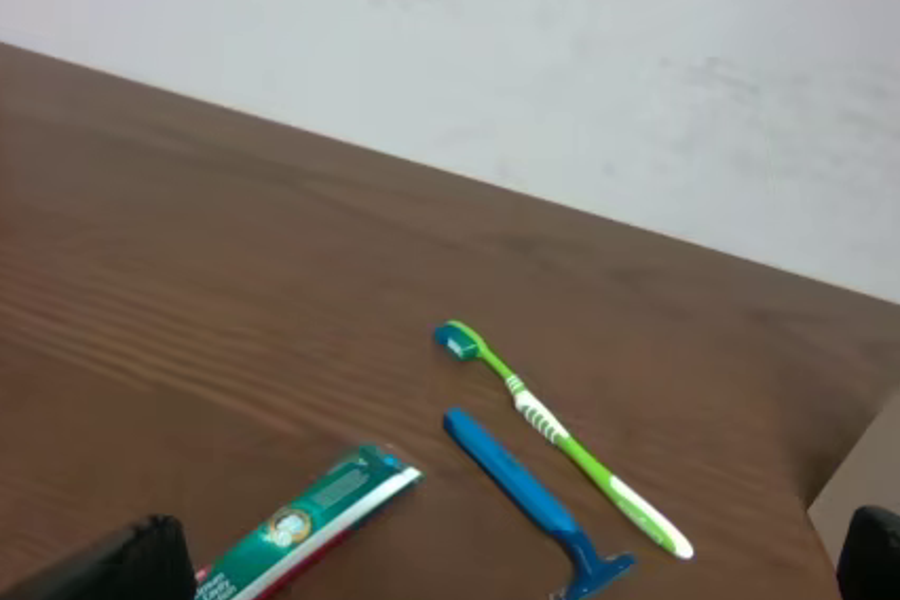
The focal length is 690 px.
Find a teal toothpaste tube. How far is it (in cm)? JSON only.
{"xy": [370, 478], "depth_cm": 29.5}
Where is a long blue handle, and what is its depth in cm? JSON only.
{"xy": [474, 438], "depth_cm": 33.2}
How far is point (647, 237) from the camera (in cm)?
60.7
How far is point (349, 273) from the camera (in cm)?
44.5
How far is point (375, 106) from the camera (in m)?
0.598
